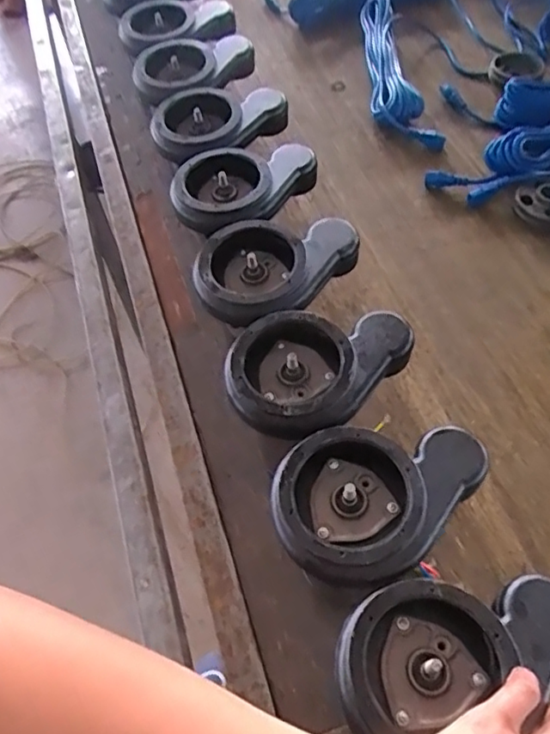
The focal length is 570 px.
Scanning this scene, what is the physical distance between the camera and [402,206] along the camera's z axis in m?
0.905

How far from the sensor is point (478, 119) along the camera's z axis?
3.347 ft

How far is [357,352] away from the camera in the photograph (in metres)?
0.506

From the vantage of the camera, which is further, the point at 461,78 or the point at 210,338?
the point at 461,78

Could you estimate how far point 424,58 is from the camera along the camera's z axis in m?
1.140

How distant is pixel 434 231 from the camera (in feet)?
2.864

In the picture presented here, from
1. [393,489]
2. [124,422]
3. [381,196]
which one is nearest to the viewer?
[393,489]

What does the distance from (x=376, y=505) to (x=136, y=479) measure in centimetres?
30.9

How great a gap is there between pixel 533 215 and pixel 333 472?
0.595 meters

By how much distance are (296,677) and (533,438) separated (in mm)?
369

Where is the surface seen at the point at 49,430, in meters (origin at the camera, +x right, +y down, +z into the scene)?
(-0.682, 0.191, 1.734)

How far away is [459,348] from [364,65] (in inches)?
26.70

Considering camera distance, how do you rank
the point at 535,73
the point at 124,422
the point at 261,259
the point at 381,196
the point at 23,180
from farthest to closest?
1. the point at 23,180
2. the point at 535,73
3. the point at 381,196
4. the point at 124,422
5. the point at 261,259

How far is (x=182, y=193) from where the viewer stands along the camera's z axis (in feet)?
2.110

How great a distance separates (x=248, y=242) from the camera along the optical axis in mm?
601

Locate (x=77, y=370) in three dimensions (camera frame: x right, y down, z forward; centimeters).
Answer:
(-55.9, 1.1, 162.5)

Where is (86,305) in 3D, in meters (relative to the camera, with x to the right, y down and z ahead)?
(-0.257, -0.084, 0.780)

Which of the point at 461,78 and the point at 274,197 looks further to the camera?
the point at 461,78

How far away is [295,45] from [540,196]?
63.9cm

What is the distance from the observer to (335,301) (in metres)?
0.801

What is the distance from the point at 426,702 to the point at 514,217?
708mm

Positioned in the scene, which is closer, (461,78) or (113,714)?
(113,714)

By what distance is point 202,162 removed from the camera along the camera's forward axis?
68.6 centimetres
